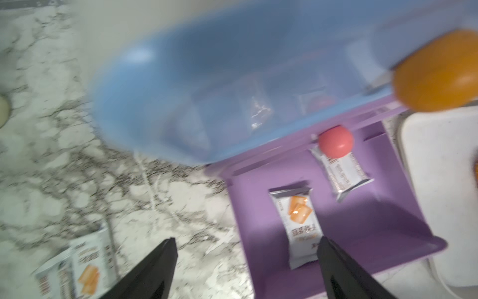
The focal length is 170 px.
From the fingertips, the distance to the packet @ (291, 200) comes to 13.1 cm.
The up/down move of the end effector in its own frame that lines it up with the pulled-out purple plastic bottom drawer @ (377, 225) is 8.9 cm down.
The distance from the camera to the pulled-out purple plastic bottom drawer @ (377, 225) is 21.6 cm.
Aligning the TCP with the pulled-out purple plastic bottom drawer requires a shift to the right.
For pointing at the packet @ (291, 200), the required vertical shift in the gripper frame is down.
